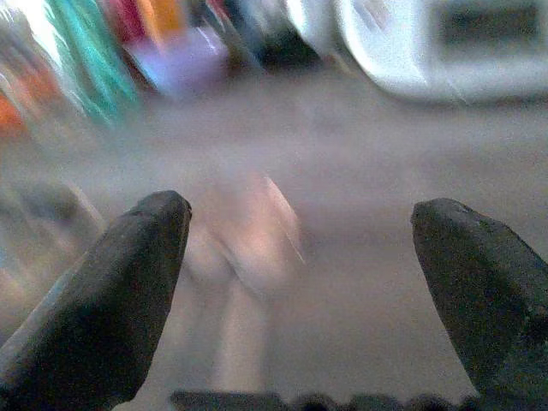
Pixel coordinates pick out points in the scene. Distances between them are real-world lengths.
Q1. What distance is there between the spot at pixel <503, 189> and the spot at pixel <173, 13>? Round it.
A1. About 55 cm, straight-line.

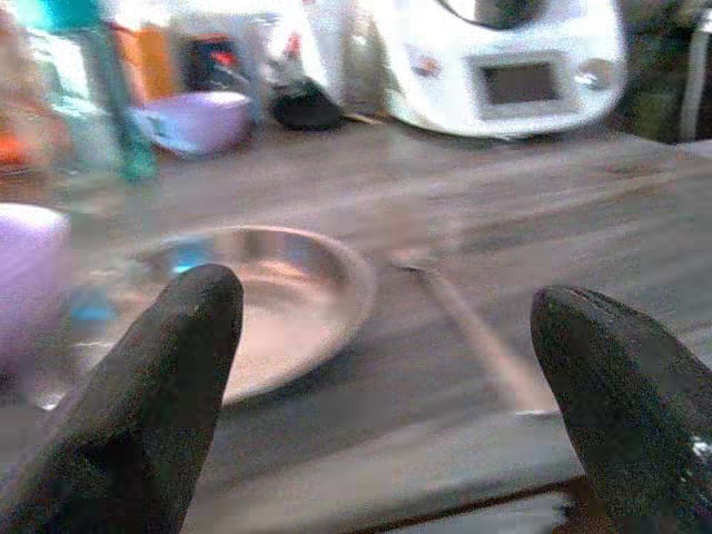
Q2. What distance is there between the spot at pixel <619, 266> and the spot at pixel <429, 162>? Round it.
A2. About 25 cm, straight-line.

